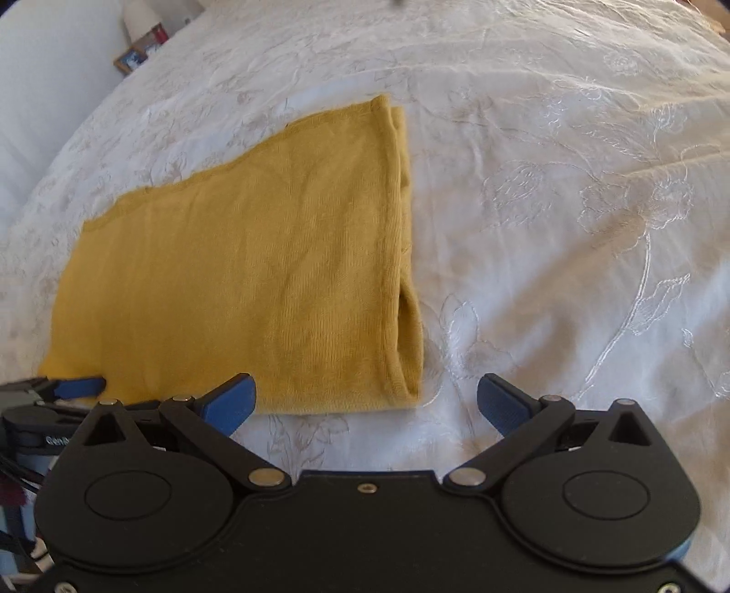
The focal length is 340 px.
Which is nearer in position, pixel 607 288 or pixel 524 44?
pixel 607 288

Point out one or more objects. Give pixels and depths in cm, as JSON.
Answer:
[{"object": "white embroidered bedspread", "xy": [570, 205], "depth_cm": 18.4}]

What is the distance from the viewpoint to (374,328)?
17.7 centimetres

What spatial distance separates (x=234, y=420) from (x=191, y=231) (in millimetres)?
212

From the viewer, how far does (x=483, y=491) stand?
5.2cm

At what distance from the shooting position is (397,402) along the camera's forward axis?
158 millimetres

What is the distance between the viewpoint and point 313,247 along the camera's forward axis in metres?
0.213

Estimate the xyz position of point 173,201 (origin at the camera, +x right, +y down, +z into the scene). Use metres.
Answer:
(-0.202, -0.099, 0.300)

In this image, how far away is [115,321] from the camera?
0.796ft

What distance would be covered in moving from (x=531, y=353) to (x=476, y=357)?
2.9 centimetres

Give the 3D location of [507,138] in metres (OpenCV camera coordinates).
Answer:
(0.105, -0.120, 0.222)

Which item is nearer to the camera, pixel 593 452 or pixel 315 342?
pixel 593 452

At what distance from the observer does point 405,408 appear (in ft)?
0.524

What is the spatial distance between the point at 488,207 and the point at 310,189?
4.92 inches

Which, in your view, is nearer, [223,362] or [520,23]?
[223,362]

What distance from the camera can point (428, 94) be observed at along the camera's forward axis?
26.5 cm

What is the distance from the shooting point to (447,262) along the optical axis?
0.638 ft

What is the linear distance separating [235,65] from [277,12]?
0.418 m
